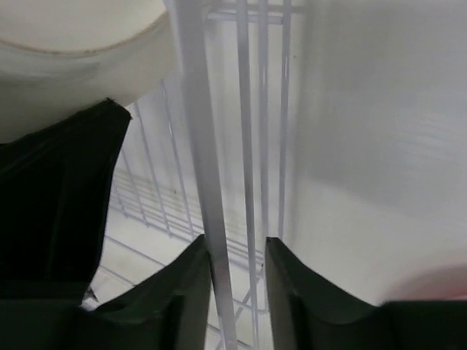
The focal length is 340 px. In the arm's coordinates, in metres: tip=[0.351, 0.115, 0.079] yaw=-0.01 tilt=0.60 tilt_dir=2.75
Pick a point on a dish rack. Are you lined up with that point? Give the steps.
Dish rack: pixel (167, 196)
Going straight down, the gripper lands at: (235, 244)
Offset right in the picture: about -0.137 m
Offset up in the picture: about -0.088 m (measured parallel to the ground, though from here the point appears above the landing spot)
Picture right, in the arm's axes = (cos(yaw), sin(yaw)) = (cos(-0.01), sin(-0.01)) = (1.000, -0.010)
Picture up, in the arm's axes = (-sin(yaw), cos(yaw)) = (0.010, 1.000)
Move = offset right * picture right + offset up * picture up = -0.137 * (1.000, -0.010) + (-0.088) * (0.010, 1.000) = (-0.138, -0.087) m
New position = tip + move = (0.351, 0.115) + (-0.138, -0.087) = (0.213, 0.028) m
Length of the move = sqrt((-0.138)^2 + (-0.087)^2) = 0.163 m
Lined up (within 0.02 m)? 0.163 >= 0.02, so no
